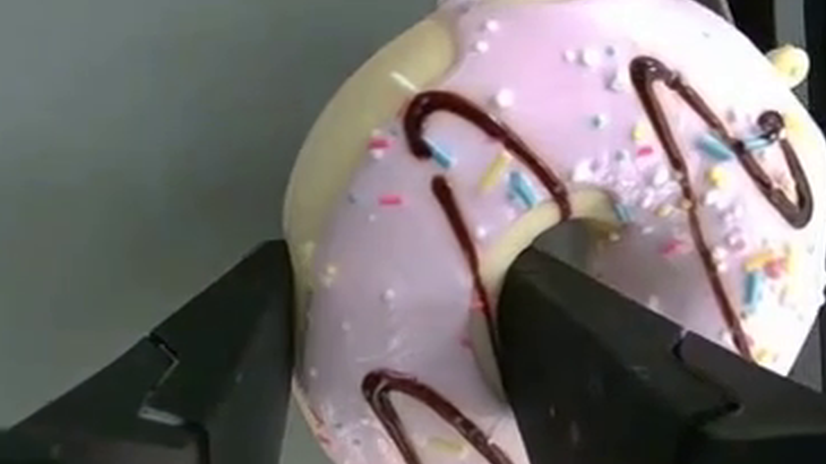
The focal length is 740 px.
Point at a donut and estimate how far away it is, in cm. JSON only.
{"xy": [575, 100], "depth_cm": 8.9}
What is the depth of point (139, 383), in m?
0.07
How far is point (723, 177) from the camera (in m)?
0.09
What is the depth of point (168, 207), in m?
0.13
